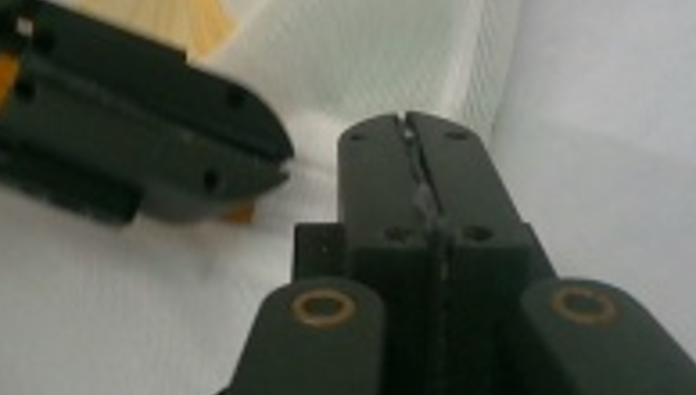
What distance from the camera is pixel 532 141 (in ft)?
0.375

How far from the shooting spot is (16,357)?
135 millimetres

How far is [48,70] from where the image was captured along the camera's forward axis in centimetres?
10.1

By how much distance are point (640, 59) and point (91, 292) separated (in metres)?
0.096

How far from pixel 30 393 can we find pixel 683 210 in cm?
10.6

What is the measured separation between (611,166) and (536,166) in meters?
0.010

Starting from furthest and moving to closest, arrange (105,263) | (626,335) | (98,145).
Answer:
1. (105,263)
2. (98,145)
3. (626,335)

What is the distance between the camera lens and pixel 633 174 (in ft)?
0.355

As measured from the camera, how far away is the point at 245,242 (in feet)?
0.404

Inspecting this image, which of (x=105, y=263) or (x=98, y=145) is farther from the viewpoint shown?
(x=105, y=263)

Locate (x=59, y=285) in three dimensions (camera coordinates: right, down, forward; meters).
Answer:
(-0.050, 0.015, 0.137)

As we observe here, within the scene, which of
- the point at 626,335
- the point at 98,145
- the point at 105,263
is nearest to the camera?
the point at 626,335

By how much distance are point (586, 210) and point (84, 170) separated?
0.069 m

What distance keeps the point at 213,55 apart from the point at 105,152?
2.7 cm

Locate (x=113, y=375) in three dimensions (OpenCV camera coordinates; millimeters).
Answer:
(-38, 28, 127)

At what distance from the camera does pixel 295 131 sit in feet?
0.365

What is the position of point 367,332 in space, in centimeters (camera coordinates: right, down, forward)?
(0.2, 1.1, 6.3)

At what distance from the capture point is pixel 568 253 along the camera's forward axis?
10.8 centimetres

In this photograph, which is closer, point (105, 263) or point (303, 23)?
point (303, 23)

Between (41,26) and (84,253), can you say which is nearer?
(41,26)

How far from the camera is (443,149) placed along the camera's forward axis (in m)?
0.086

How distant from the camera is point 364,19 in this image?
0.111 metres

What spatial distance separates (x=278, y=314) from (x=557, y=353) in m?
0.023
